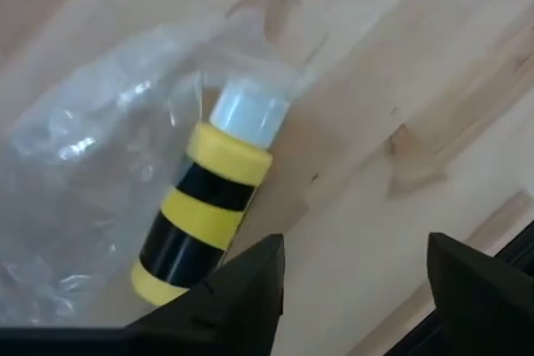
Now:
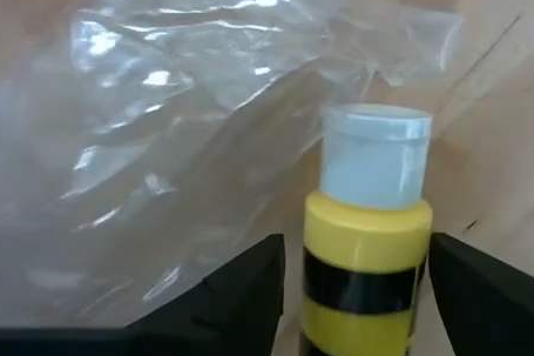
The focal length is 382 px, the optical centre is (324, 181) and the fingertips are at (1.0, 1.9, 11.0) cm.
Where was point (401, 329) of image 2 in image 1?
[231, 226]
